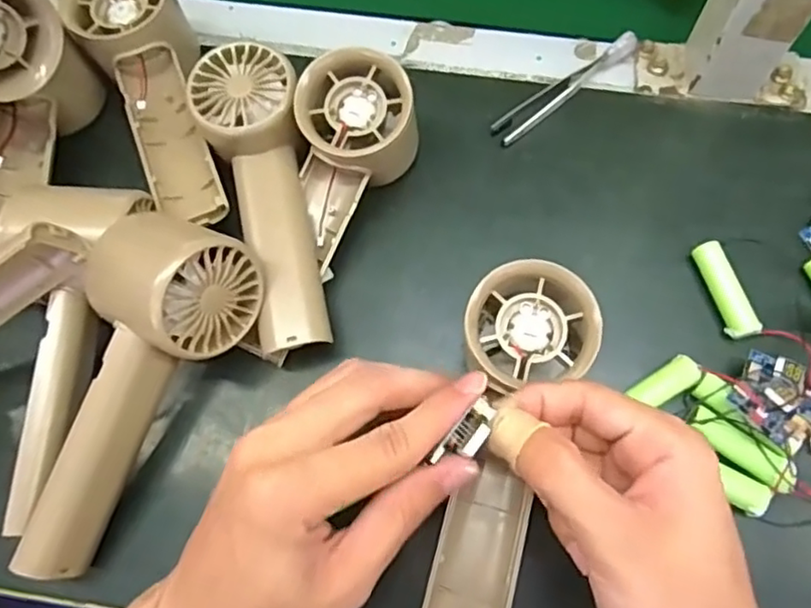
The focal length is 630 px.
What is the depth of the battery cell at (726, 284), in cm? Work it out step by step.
Edge pixels: (700, 244), (747, 337)
Physical size parallel to the image plane: about 5.3 cm
Size in pixels = sqrt((747 - 700)^2 + (337 - 244)^2) = 104 px
Distance = focal length * physical size / size in pixels = 630 * 5.3 / 104 = 32.1 cm
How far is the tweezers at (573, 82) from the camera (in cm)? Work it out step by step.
Edge pixels: (495, 136), (635, 34)
Physical size parallel to the image plane: about 10.0 cm
Size in pixels = sqrt((635 - 495)^2 + (136 - 34)^2) = 173 px
Distance = focal length * physical size / size in pixels = 630 * 10.0 / 173 = 36.4 cm
